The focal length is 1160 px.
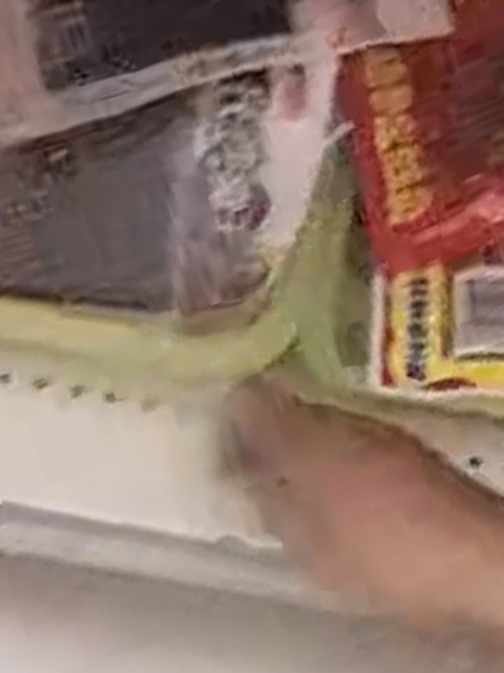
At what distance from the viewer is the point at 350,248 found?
0.433 meters

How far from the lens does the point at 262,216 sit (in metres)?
0.441

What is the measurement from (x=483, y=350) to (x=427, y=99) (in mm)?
101

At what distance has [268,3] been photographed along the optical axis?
0.459 m

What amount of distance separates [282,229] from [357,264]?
3.0 cm

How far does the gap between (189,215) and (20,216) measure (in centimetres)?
6.8

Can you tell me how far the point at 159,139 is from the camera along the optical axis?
0.456 m

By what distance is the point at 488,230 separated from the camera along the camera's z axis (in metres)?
0.436

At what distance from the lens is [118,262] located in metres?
0.464

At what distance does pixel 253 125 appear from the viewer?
1.457 ft

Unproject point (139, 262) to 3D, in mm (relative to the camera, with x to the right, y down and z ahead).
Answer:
(-44, -28, 461)

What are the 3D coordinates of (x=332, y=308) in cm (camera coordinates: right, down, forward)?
(2.9, -1.0, 42.1)

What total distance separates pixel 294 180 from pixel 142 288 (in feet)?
0.244

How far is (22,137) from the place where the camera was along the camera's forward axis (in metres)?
0.463

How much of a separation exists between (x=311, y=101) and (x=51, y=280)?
0.123 m

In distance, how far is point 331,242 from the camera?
1.410 feet

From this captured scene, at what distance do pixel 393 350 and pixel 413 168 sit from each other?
75 mm

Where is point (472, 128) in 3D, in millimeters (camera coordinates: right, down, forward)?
(83, -77, 447)
